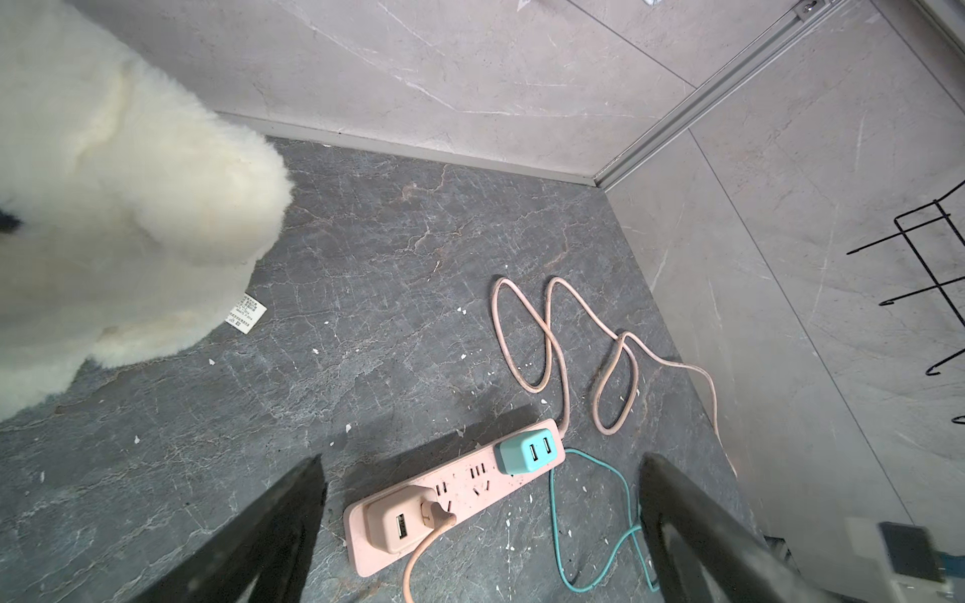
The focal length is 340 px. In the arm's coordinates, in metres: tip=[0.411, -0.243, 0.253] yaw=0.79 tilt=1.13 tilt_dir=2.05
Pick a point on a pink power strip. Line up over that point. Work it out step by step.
Pink power strip: at (454, 497)
Where the gripper would land: (321, 504)
Offset right in the image ≈ 0.101 m
Offset up in the image ≈ 0.006 m
Image right, in the arm's axes = (cos(yaw), sin(yaw)) = (cos(0.79), sin(0.79)) = (0.704, 0.710)
Image up, in the arm's axes = (-sin(yaw), cos(yaw)) = (-0.710, 0.704)
Move = offset right × image right + offset up × image up = 0.101 × (0.704, 0.710) + 0.006 × (-0.710, 0.704) = (0.067, 0.076) m
New position = tip + move = (0.411, -0.243) + (0.067, 0.076) = (0.478, -0.167) m
Distance to move = √(0.067² + 0.076²) = 0.101 m
Lined up before moving (within 0.02 m)? 0.101 ≥ 0.02, so no
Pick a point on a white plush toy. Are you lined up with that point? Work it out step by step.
White plush toy: at (103, 208)
Where the gripper would land: (321, 504)
Offset right in the image ≈ -0.123 m
Offset up in the image ≈ 0.077 m
Image right, in the arm's axes = (cos(yaw), sin(yaw)) = (cos(0.79), sin(0.79)) = (0.704, 0.710)
Image up, in the arm's axes = (-sin(yaw), cos(yaw)) = (-0.710, 0.704)
Move = offset right × image right + offset up × image up = -0.123 × (0.704, 0.710) + 0.077 × (-0.710, 0.704) = (-0.141, -0.033) m
New position = tip + move = (0.411, -0.243) + (-0.141, -0.033) = (0.270, -0.276) m
Distance to move = √((-0.141)² + (-0.033)²) = 0.145 m
Lined up (within 0.02 m)? 0.145 ≥ 0.02, so no
